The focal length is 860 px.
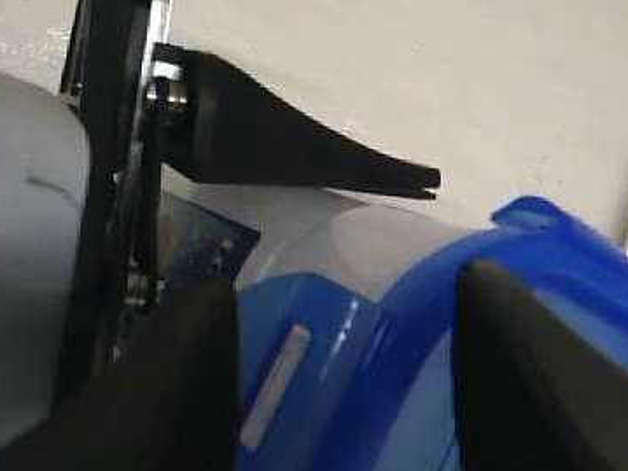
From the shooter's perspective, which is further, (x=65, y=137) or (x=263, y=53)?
(x=263, y=53)

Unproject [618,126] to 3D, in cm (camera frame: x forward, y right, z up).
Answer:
(31.3, 11.1, 4.0)

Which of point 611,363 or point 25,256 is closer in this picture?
point 611,363

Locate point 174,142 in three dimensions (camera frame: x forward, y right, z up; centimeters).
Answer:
(17.2, -2.8, 1.9)

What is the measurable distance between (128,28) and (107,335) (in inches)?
2.12

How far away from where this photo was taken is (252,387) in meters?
0.139

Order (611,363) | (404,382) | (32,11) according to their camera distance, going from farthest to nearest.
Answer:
1. (32,11)
2. (404,382)
3. (611,363)

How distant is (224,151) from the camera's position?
173mm

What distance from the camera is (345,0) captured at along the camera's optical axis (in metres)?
0.307

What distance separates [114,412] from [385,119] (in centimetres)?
24.0

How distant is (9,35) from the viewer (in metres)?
0.303

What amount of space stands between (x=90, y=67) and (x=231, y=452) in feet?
0.240

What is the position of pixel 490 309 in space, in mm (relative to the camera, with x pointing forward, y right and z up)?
(102, 21, -8)

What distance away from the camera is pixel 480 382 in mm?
105

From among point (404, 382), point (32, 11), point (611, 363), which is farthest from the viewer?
point (32, 11)

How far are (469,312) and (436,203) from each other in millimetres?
207

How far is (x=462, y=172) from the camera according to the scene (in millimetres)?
312

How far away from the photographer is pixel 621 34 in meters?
0.312

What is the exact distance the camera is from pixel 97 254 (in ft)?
0.460

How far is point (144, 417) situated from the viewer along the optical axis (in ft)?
0.263

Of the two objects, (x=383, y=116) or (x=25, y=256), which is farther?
(x=383, y=116)

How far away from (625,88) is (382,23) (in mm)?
92

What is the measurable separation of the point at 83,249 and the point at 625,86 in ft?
0.781
